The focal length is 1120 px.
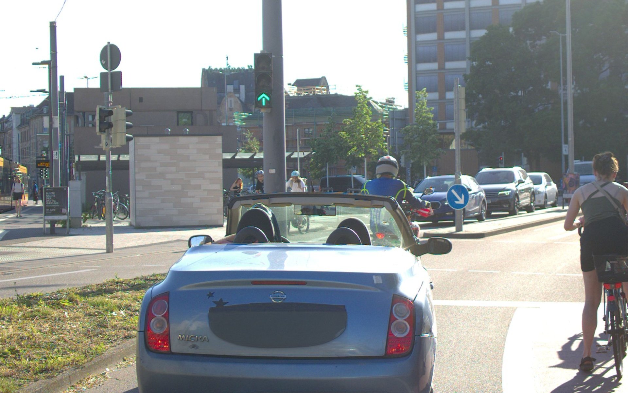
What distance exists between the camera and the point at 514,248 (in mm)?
22873

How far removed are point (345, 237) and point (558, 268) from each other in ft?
38.8

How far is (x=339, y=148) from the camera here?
71.9 m

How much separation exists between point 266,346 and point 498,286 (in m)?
10.1

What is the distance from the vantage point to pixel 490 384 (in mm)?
8277

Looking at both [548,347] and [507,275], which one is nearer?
[548,347]

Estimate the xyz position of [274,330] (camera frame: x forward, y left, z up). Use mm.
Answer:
(5911, 199, -723)

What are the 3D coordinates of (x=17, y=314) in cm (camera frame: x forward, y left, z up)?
(1084, 285, -117)

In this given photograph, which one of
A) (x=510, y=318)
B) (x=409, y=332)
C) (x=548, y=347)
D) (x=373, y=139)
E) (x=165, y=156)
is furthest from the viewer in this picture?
(x=373, y=139)

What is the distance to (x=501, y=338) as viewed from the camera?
35.4ft

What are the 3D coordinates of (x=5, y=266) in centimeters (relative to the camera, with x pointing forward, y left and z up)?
(2112, 577, -137)

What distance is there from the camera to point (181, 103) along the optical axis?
72.3 metres

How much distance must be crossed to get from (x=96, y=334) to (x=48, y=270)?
33.9 ft

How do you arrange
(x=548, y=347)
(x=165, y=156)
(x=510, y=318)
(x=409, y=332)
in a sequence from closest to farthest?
(x=409, y=332)
(x=548, y=347)
(x=510, y=318)
(x=165, y=156)

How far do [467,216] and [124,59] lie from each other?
1185 centimetres

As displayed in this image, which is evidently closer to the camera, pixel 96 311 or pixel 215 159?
pixel 96 311

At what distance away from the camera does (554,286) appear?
609 inches

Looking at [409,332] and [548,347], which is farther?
[548,347]

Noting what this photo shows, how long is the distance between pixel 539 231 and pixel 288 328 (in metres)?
23.7

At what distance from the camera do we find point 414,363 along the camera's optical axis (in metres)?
5.83

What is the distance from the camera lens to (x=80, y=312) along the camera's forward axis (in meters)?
11.2

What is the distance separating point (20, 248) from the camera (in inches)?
1016

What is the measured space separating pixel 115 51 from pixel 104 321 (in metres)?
14.9
